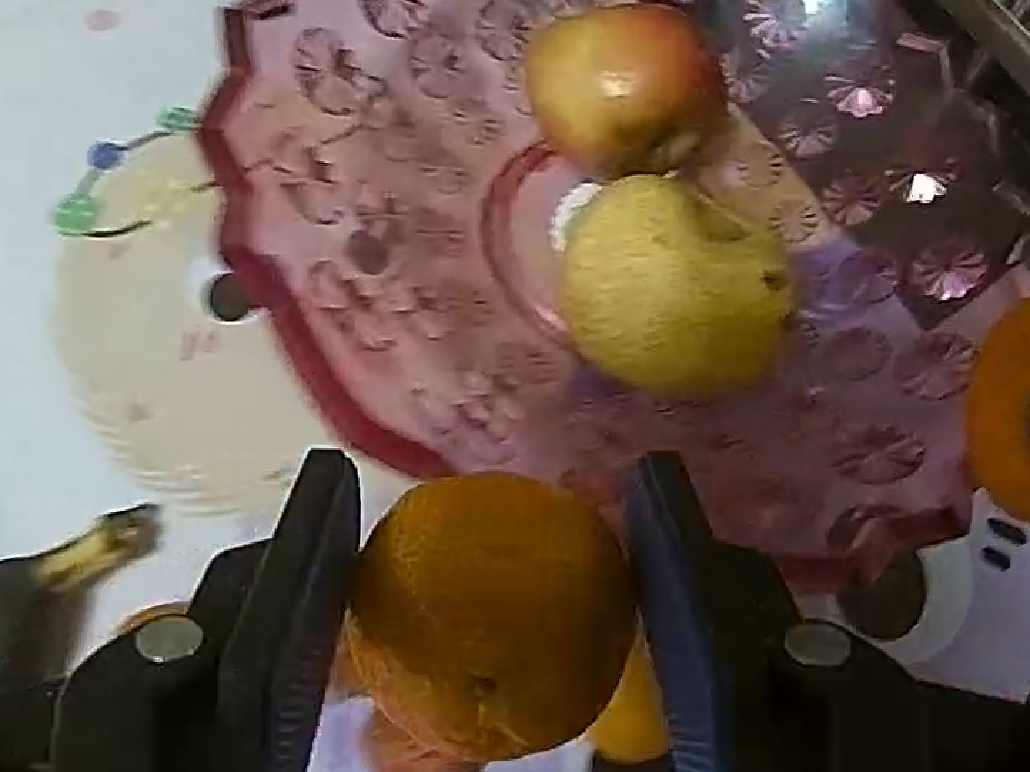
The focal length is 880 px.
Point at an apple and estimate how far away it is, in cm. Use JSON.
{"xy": [624, 83], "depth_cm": 27.5}
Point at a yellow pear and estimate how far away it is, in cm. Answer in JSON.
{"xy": [679, 296], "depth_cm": 23.3}
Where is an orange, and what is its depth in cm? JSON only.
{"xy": [488, 631], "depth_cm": 10.4}
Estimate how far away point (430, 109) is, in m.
0.304
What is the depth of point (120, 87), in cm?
31.0
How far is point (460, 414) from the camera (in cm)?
21.9
